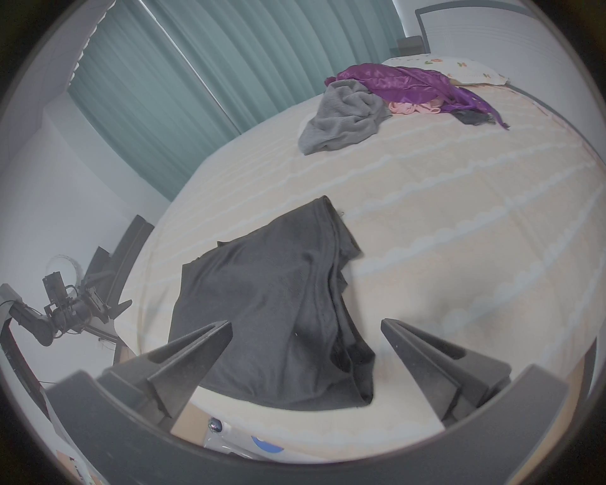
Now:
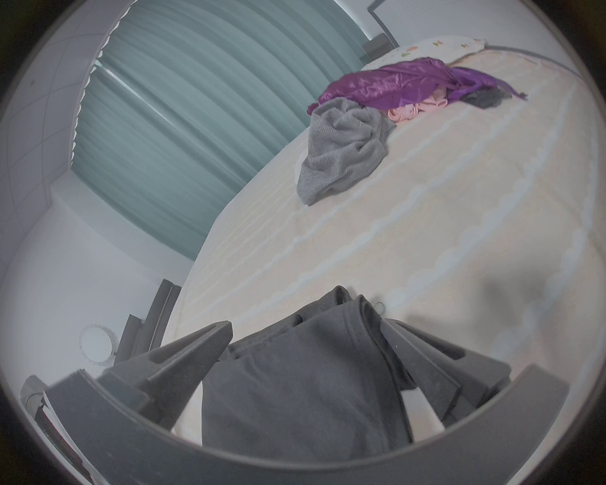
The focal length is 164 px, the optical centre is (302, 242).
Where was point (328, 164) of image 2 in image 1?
[329, 125]
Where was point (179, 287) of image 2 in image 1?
[152, 225]
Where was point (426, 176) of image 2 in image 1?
[397, 151]
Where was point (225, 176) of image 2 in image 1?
[223, 121]
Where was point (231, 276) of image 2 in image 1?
[221, 202]
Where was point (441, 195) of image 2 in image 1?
[401, 163]
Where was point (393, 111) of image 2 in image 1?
[394, 104]
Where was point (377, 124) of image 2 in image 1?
[377, 109]
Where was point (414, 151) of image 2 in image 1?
[396, 135]
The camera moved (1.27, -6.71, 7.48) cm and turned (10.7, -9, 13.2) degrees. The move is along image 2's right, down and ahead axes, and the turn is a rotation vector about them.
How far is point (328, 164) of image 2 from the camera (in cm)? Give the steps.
Match in image 1: (329, 125)
Lens distortion: too large to triangulate
Depth: about 24.4 cm
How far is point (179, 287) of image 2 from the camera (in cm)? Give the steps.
Match in image 1: (152, 225)
Lens distortion: too large to triangulate
Depth: about 195.3 cm
